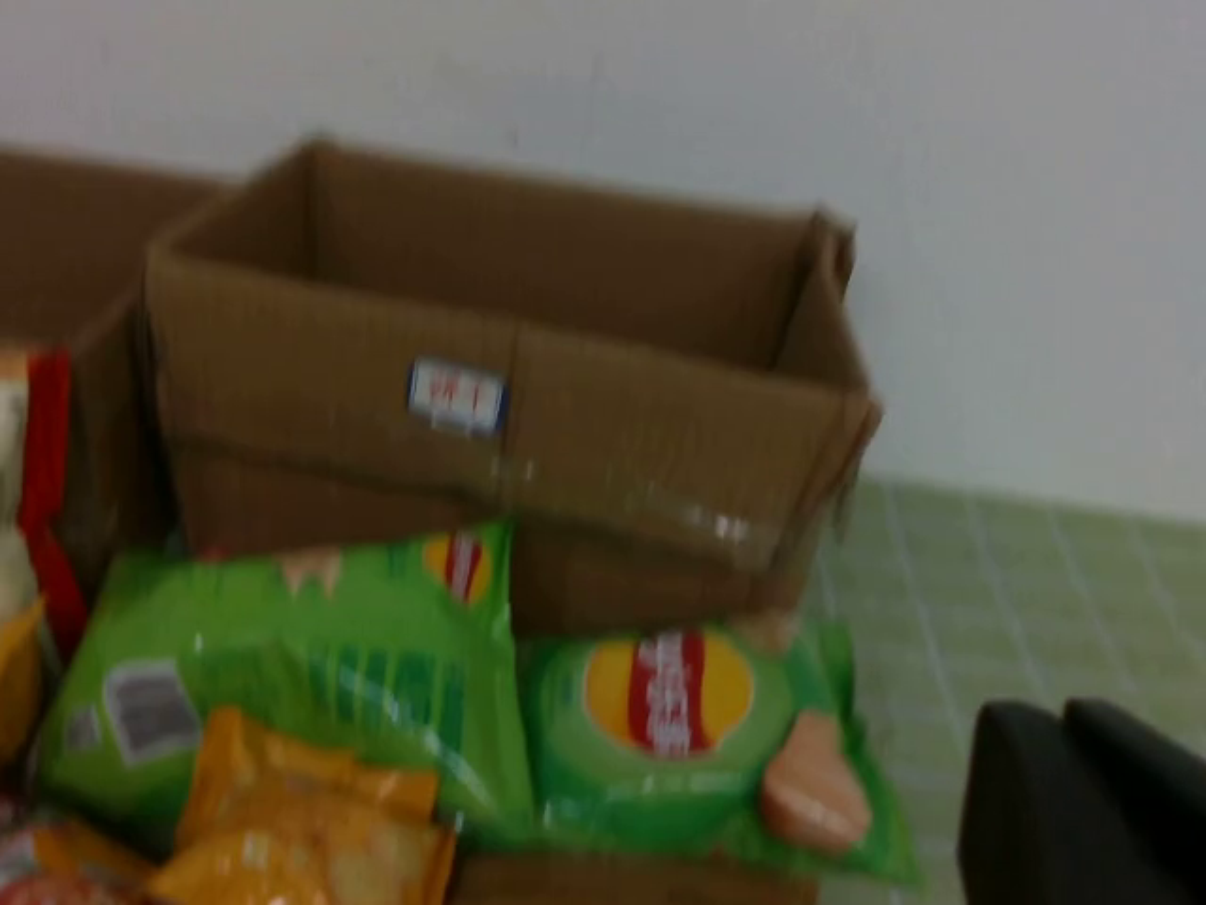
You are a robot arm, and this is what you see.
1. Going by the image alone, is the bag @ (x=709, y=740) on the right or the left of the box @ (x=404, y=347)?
Right.
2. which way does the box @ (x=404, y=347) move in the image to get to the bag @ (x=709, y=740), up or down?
Down.
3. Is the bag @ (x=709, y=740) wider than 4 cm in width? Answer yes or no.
Yes.
